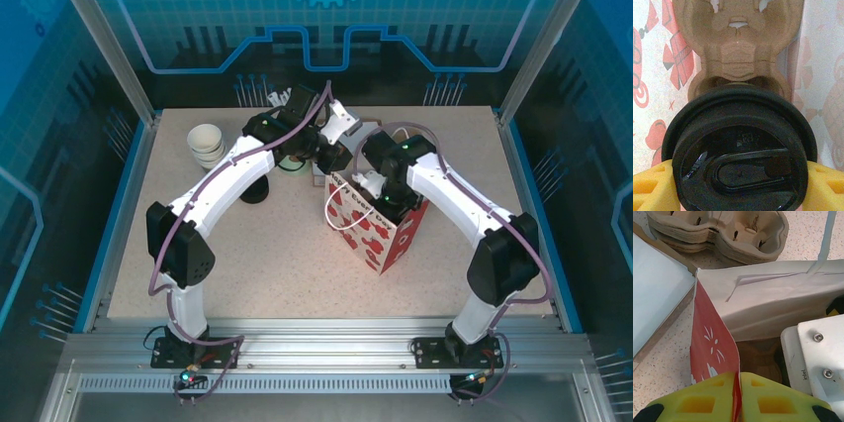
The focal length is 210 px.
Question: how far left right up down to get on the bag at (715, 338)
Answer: Just 1.2 cm to the left and 0.8 cm up.

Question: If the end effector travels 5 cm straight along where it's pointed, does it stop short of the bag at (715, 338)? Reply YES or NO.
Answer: NO

